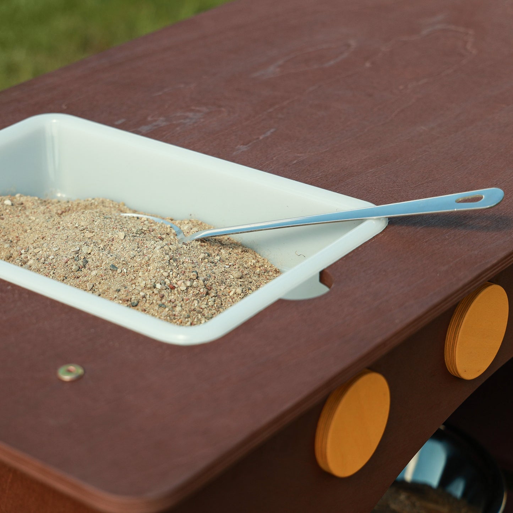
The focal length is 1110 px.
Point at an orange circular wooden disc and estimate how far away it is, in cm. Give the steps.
Position in the image: (352, 424)
Edge pixels: (331, 473), (376, 372)
Size in pixels = √((376 − 331)² + (473 − 372)²) = 111 px
Actual size ≈ 6.9 cm
Depth = focal length × actual size ÷ size in pixels = 1110 × 6.9 ÷ 111 = 69.0 cm
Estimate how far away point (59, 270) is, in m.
0.79
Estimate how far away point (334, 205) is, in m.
0.82
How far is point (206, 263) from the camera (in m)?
0.80
